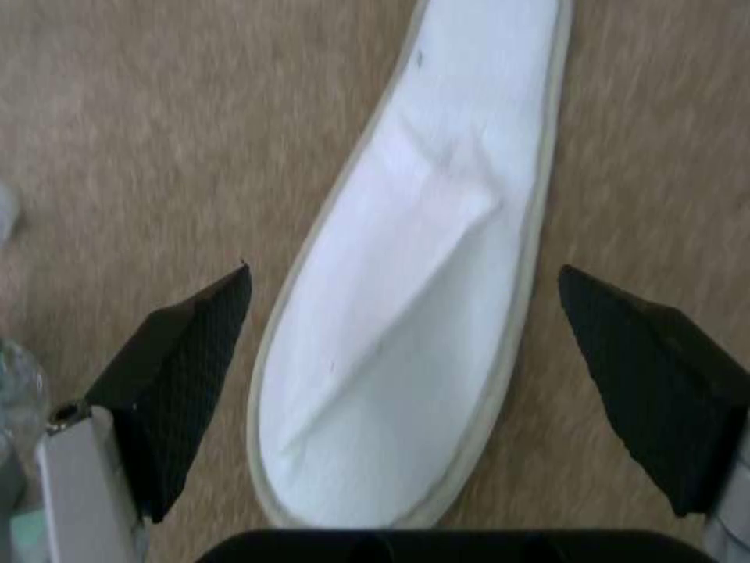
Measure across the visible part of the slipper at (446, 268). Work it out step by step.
Actual span ~ 11.0 cm
Endpoints: (310, 234), (530, 289)
Apparent span = sqrt((530 - 310)**2 + (289 - 234)**2) = 227 px
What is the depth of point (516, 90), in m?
0.19
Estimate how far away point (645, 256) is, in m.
0.16
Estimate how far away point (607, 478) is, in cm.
14.4
